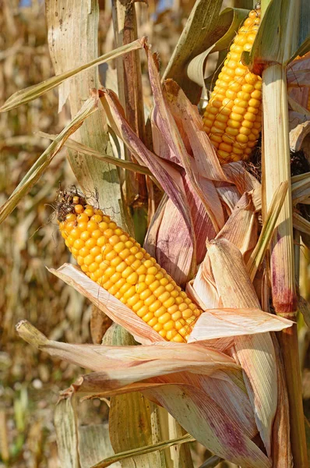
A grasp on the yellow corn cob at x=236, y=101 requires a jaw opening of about 4.3 cm.
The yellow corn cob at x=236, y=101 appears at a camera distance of 66.3 cm.
